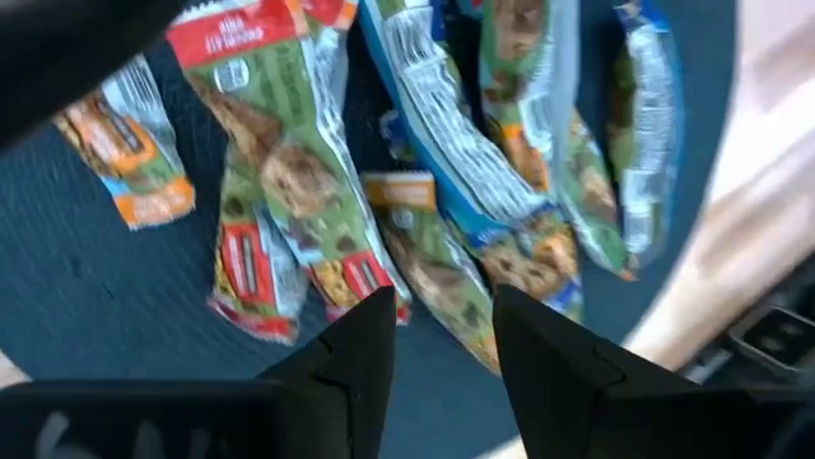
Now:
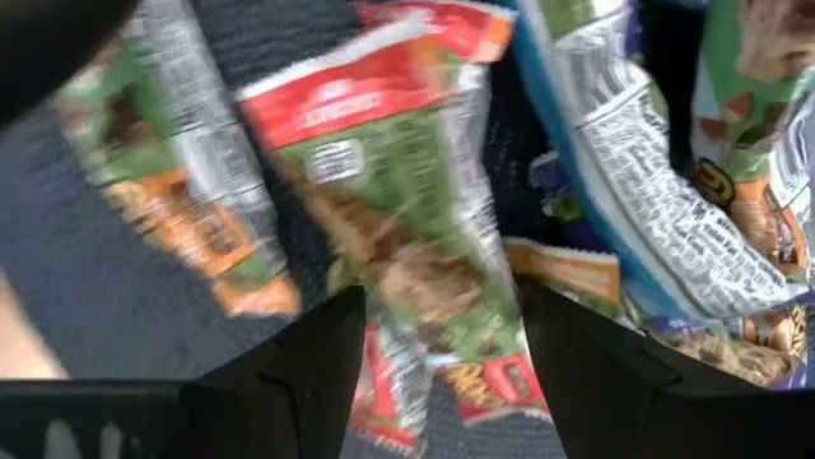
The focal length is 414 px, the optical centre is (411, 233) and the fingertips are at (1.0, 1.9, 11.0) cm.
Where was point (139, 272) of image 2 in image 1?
[38, 187]
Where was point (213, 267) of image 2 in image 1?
[121, 165]
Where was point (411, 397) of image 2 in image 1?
[288, 290]
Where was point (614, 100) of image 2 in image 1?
[422, 62]
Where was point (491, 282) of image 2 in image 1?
[343, 182]
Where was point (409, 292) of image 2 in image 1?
[282, 185]
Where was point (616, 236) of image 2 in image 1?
[428, 156]
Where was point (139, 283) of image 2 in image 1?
[37, 195]
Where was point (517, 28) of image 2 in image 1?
[359, 8]
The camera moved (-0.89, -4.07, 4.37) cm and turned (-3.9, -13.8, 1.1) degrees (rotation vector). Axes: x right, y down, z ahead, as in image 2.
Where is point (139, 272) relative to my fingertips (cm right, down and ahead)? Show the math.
In image 1: (38, 187)
Lens distortion: small
With the camera's turn undone = (38, 187) rotated by (3.9, 13.8, -1.1) degrees = (186, 173)
Parallax in y = 173 - 272 = -99 px
Pixels from centre = 173 - 233 = -60 px
Depth = (focal length * move down - pixels from centre * move ahead) / parallax = (414 * (-4.07) - (-60) * 4.37) / (-99) = (-1684.98 - (-262.2)) / (-99) = -1422.78 / (-99) = 14.4 cm
Right of the camera = (x - centre x) * depth / focal length = (139 - 411) * 14.4 / 414 = -9.5 cm
Down from the camera = (y - centre y) * depth / focal length = (272 - 233) * 14.4 / 414 = 1.4 cm
From the fingertips = (right, down, depth) - fingertips = (-9.5, 1.4, 14.4) - (1.0, 1.9, 11.0) = (-10.5, -0.5, 3.4) cm
If I closed now, would that point be between the fingertips? no
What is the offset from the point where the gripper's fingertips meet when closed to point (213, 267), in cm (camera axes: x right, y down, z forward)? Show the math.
In image 1: (121, 165)
Lens distortion: small
With the camera's turn undone = (121, 165) rotated by (3.9, 13.8, -1.1) degrees = (247, 150)
Parallax in y = 150 - 267 = -117 px
Pixels from centre = 150 - 233 = -83 px
Depth = (focal length * move down - pixels from centre * move ahead) / parallax = (414 * (-4.07) - (-83) * 4.37) / (-117) = (-1684.98 - (-362.71)) / (-117) = -1322.27 / (-117) = 11.3 cm
Right of the camera = (x - centre x) * depth / focal length = (213 - 411) * 11.3 / 414 = -5.4 cm
Down from the camera = (y - centre y) * depth / focal length = (267 - 233) * 11.3 / 414 = 0.9 cm
From the fingertips = (right, down, depth) - fingertips = (-5.4, 0.9, 11.3) - (1.0, 1.9, 11.0) = (-6.4, -1.0, 0.3) cm
If I closed now, would that point be between the fingertips? no
